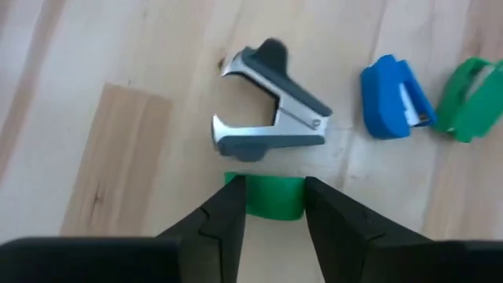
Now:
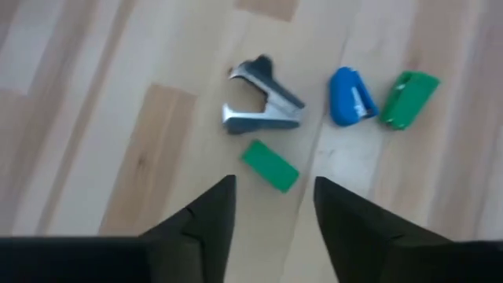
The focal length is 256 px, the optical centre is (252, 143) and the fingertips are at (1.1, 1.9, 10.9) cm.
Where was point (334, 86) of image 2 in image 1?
[370, 83]
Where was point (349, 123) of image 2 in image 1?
[396, 136]
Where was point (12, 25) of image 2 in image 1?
out of view
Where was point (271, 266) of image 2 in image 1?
out of view
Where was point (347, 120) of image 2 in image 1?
[393, 132]
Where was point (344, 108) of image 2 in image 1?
[389, 114]
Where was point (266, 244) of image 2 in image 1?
out of view
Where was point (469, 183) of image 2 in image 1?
out of view
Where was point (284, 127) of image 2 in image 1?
[303, 145]
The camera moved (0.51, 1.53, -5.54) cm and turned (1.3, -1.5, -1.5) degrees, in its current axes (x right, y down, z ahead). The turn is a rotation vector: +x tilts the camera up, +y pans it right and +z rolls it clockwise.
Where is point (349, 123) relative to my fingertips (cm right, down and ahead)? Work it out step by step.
Match in image 1: (396, 136)
Lens distortion: small
Corrected for the turn = (396, 136) rotated by (-1.3, 1.5, 1.5) degrees = (405, 146)
Shift in x = 405 - 349 = 56 px
Pixels from centre = 405 - 252 = 153 px
Depth = (focal length × move right - pixels from centre × move ahead) / shift = (256 × 0.51 - 153 × (-5.54)) / 56 = (130.56 - (-847.62)) / 56 = 978.18 / 56 = 17.5 cm
Right of the camera = (x - centre x) × depth / focal length = (349 - 252) × 17.5 / 256 = 6.6 cm
Down from the camera = (y - centre y) × depth / focal length = (123 - 143) × 17.5 / 256 = -1.4 cm
Offset = (right, down, depth) - fingertips = (6.6, -1.4, 17.5) - (1.1, 1.9, 10.9) = (5.5, -3.3, 6.6) cm
Between the fingers? no
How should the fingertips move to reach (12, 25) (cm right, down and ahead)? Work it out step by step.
Match in image 1: out of view, so can't triangulate
Depth ≈ 19.8 cm
Right of the camera ≈ -18.8 cm
Down from the camera ≈ -9.2 cm
Offset = (right, down, depth) - fingertips = (-18.8, -9.2, 19.8) - (1.1, 1.9, 10.9) = (-19.9, -11.1, 8.9) cm
Between the fingers? no
